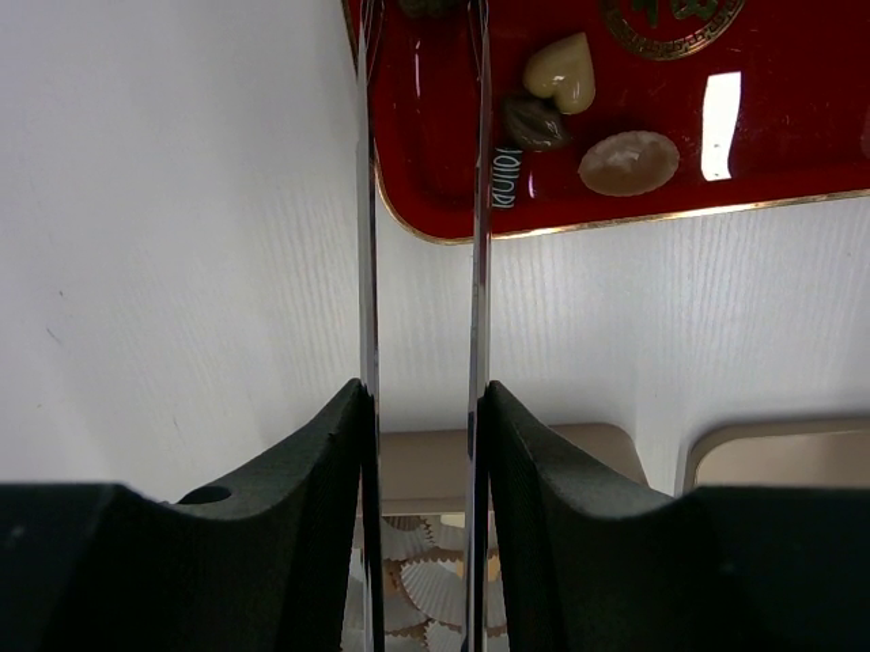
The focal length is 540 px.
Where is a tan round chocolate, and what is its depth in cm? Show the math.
Position in the image: (630, 163)
Opposite edges: (582, 179), (676, 148)
Span in pixels = sqrt((676 - 582)^2 + (179 - 148)^2) = 99 px
Physical span: about 3.6 cm
Distance = focal length * physical span / span in pixels = 540 * 3.6 / 99 = 19.6 cm
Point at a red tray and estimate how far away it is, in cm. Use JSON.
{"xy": [798, 55], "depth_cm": 19.9}
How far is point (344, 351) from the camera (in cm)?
27.9
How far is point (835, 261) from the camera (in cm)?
23.3
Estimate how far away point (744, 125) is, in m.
0.211
